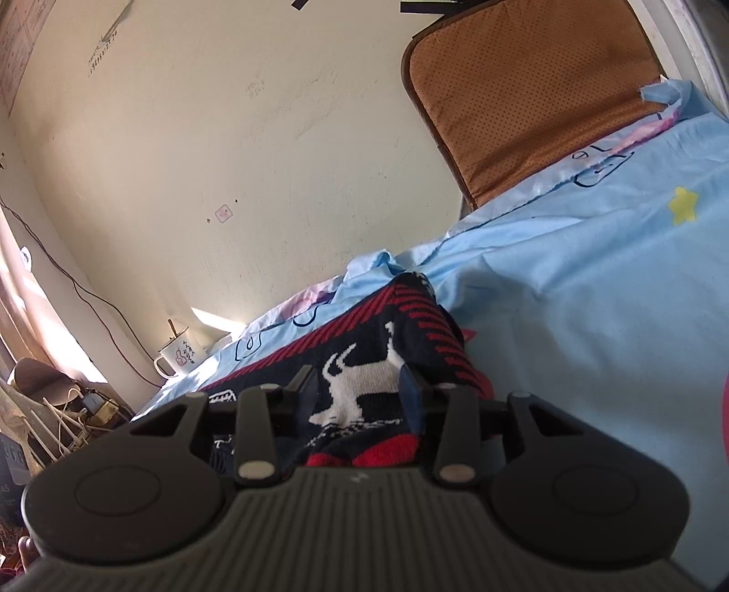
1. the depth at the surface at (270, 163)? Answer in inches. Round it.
19in
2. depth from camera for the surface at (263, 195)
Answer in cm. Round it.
51cm
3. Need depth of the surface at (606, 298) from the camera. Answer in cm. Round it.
15cm
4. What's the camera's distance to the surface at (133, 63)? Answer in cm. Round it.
43cm
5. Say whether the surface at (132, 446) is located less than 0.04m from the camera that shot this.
nope
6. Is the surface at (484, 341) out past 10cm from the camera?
yep
